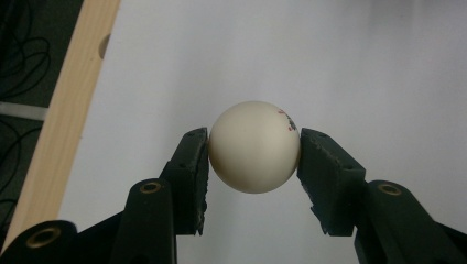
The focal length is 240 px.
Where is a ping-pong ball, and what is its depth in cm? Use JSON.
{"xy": [253, 145], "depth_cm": 8.0}
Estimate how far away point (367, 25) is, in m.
0.281
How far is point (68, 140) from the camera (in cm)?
35.6
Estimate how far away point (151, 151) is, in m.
0.308
